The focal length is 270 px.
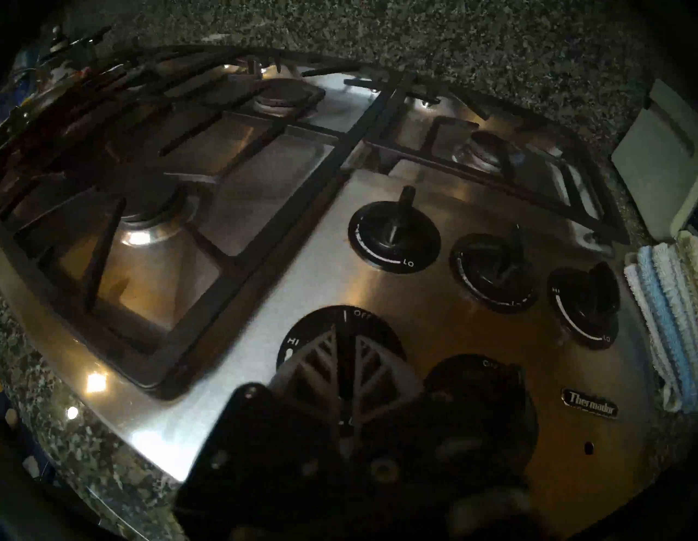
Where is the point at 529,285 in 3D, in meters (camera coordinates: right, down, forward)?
(0.129, 0.012, 0.173)

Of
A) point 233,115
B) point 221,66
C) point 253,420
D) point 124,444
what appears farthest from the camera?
point 221,66

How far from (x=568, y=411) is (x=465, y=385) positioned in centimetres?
7.2

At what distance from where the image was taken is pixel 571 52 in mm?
285

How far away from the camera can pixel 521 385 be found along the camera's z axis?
104mm

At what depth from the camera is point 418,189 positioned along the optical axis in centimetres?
22.9

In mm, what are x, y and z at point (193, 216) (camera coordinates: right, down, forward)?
(-128, -43, 218)

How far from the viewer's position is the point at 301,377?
89mm

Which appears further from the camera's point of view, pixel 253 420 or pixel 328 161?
pixel 328 161

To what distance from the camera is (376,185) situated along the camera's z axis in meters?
0.228

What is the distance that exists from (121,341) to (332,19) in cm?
54.1

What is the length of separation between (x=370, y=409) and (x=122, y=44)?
1007mm

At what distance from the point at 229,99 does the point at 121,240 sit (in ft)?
0.638

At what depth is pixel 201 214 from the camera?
0.721 feet

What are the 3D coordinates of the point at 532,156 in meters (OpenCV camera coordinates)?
(0.226, -0.133, 0.289)

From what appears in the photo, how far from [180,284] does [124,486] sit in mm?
129

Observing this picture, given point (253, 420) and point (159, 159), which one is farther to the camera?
point (159, 159)

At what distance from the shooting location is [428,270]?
0.585 ft

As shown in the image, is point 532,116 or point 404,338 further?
point 532,116

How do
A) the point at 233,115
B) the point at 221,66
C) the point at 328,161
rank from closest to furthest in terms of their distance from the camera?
the point at 328,161 < the point at 233,115 < the point at 221,66

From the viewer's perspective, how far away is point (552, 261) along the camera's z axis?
194mm

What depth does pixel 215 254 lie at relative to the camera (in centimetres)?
14.7

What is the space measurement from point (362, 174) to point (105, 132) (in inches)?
11.30
